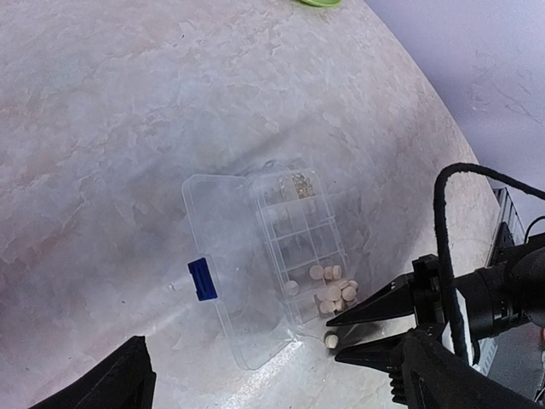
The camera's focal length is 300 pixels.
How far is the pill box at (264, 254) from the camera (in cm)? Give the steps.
Actual span ≈ 14.0 cm
Endpoints: (241, 177), (291, 340)
Apparent span = √((291 − 241)² + (340 − 177)²) = 170 px
Depth = focal length × actual span / apparent span = 300 × 14.0 / 170 = 24.7 cm
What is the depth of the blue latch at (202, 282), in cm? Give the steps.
Actual span ≈ 2.4 cm
Endpoints: (196, 261), (208, 299)
Apparent span = √((208 − 196)² + (299 − 261)²) = 40 px
Depth = focal length × actual span / apparent span = 300 × 2.4 / 40 = 18.0 cm
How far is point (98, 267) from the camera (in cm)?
17.7
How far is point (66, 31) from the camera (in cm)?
20.2
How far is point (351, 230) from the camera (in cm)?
28.7
